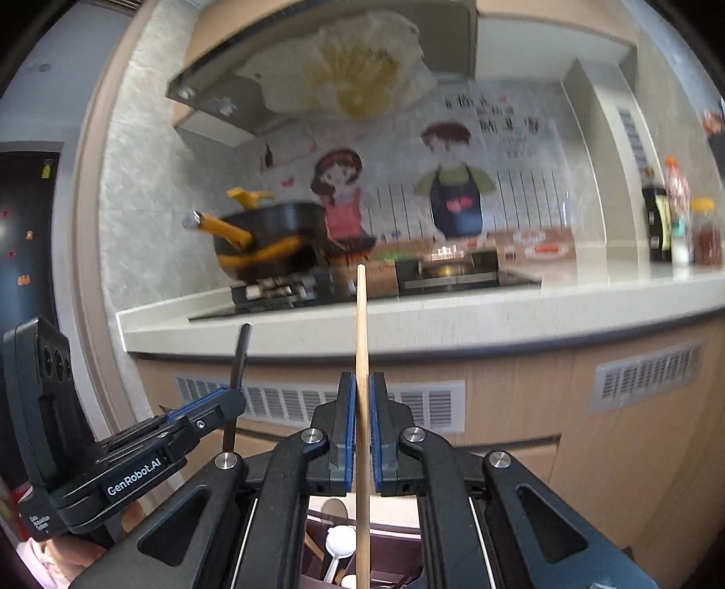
The surface at (495, 85) and the surface at (543, 490) differ in depth, and the closer of them is the surface at (543, 490).
Of the surface at (377, 529) and the surface at (145, 299), the camera is farther from the surface at (145, 299).
By my estimate, the surface at (526, 143) is 67.8 centimetres from the camera.
